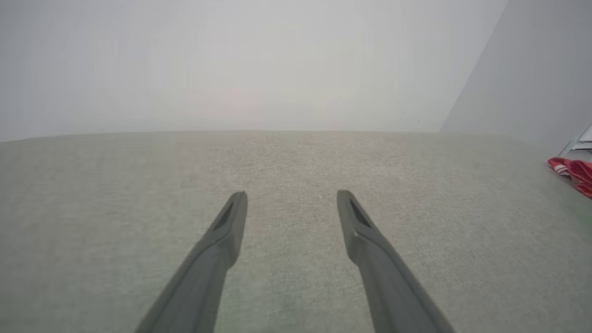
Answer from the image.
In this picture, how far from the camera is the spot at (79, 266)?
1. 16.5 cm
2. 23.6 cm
1.
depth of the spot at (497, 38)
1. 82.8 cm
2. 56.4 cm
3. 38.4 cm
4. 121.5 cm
2.
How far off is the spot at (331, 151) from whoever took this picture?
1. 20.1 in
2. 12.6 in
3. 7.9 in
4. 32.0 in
2.
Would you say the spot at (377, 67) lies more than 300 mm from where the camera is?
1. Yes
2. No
1.
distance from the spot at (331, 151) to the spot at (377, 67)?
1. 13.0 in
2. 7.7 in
1.
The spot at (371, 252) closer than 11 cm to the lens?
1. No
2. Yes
2.
